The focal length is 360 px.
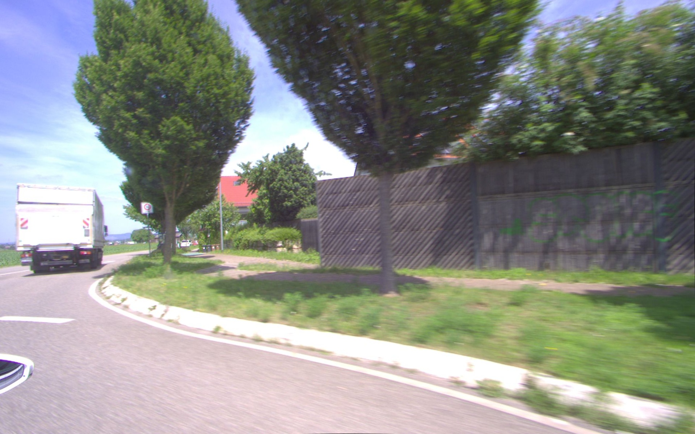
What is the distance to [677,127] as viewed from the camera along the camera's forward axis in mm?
7686

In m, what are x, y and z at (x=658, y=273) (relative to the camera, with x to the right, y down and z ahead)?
(7.02, 1.08, 8.04)

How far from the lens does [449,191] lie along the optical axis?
10.0 m

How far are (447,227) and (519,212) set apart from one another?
191cm

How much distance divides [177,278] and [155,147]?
11.4 ft

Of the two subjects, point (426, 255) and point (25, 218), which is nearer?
point (426, 255)

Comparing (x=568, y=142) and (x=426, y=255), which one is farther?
(x=426, y=255)

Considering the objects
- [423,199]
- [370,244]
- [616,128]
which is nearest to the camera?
[616,128]

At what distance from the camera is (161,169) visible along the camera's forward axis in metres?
9.71

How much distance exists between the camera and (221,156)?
1172cm

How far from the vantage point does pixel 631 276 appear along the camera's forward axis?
7.75m

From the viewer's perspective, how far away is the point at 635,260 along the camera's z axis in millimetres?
8259

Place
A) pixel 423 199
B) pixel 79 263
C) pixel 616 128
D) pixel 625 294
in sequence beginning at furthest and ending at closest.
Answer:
pixel 79 263 → pixel 423 199 → pixel 616 128 → pixel 625 294

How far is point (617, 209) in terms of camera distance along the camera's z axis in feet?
27.5

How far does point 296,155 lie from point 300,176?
4.64ft

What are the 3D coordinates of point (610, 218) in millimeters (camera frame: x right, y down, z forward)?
(6235, -122, 8431)

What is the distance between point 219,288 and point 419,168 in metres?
5.09

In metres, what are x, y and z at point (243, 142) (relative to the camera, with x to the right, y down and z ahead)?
(-3.54, -2.64, 12.04)

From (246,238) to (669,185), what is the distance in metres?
23.4

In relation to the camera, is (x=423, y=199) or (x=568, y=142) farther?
(x=423, y=199)

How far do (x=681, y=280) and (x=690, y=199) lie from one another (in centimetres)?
185

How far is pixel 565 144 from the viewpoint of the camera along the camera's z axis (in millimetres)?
8465

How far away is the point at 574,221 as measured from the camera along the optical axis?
8751mm
